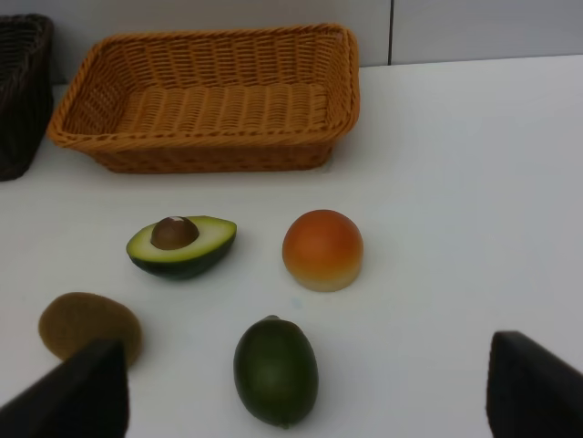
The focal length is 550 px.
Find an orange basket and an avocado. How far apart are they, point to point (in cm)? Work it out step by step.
Orange basket: pixel (260, 99), depth ≈ 65.6 cm
Avocado: pixel (274, 364), depth ≈ 35.3 cm
Offset in the image plane ≈ 23.5 cm
Depth offset = 65.6 − 35.3 = 30.3 cm
Straight-line distance = √(offset in the image plane² + depth offset²) = √(23.5² + 30.3²) = 38.3 cm
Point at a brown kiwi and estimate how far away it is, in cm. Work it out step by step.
Position in the image: (77, 318)
Edge pixels: (39, 323), (140, 333)
Span in pixels = √((140 − 39)² + (333 − 323)²) = 101 px
Physical span ≈ 7.1 cm
Distance from the camera = focal length × physical span / span in pixels = 550 × 7.1 / 101 = 38.7 cm
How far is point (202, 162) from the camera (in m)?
0.549
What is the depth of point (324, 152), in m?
0.535
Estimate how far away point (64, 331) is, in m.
0.396
